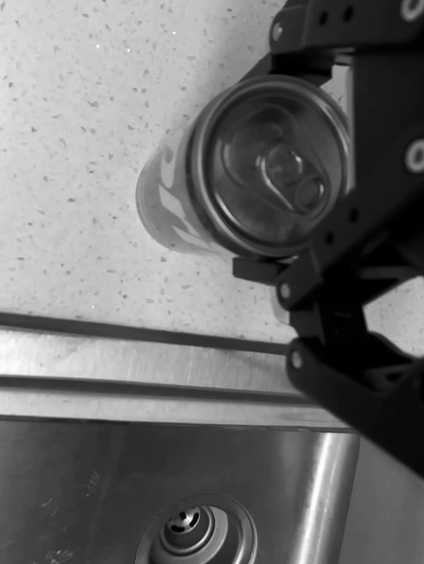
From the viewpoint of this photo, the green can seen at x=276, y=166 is 0.14 m away.
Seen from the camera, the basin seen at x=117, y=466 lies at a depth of 0.36 m.
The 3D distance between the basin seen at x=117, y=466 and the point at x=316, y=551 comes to 0.21 m.
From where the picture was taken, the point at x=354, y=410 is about 0.10 m away.
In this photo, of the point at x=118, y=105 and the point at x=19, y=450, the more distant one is the point at x=19, y=450.
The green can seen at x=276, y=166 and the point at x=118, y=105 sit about 0.11 m from each other.
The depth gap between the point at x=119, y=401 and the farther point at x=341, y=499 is 0.18 m.
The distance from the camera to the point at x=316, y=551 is 0.42 m.
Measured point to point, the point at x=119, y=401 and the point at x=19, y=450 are 0.16 m apart.
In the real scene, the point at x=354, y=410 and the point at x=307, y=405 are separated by 0.17 m, point to point.
